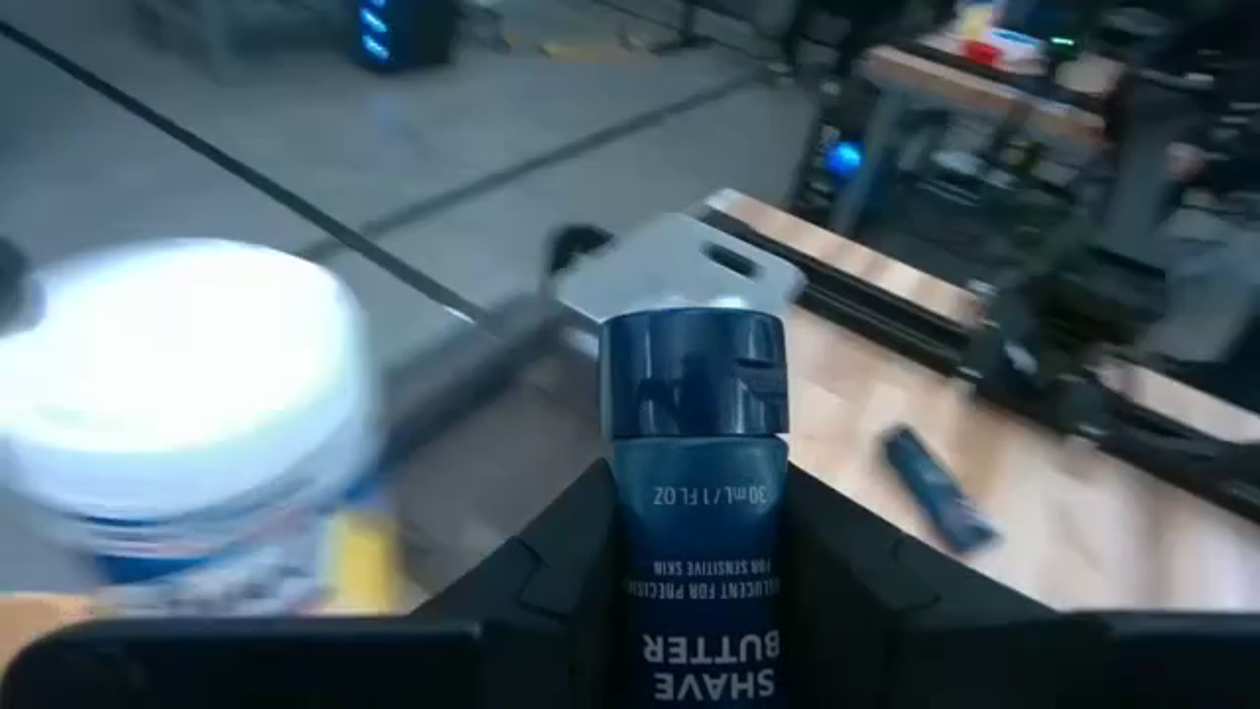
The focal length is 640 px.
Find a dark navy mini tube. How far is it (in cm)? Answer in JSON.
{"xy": [693, 361], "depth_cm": 8.7}
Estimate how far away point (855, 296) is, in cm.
66.9
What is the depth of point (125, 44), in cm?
299.0
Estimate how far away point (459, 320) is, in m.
1.881
